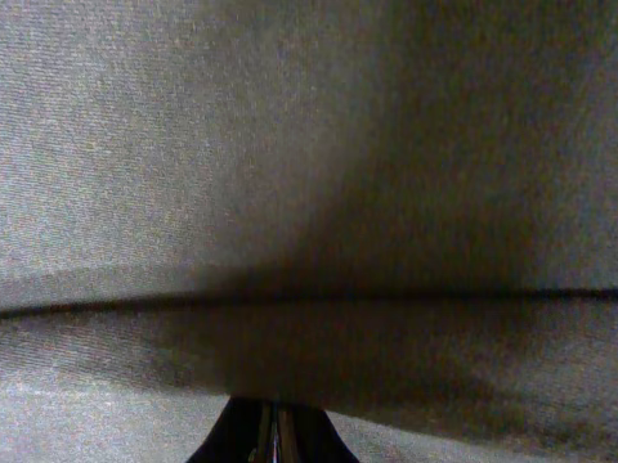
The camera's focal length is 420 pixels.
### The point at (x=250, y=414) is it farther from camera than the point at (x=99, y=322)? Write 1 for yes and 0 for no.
0

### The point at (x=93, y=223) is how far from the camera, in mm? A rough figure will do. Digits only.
85

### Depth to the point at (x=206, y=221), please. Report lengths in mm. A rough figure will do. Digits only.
81

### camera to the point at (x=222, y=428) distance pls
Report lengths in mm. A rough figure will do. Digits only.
62

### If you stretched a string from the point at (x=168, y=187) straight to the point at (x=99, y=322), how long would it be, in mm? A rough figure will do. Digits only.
42

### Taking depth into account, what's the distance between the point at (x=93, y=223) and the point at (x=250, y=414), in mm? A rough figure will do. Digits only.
51

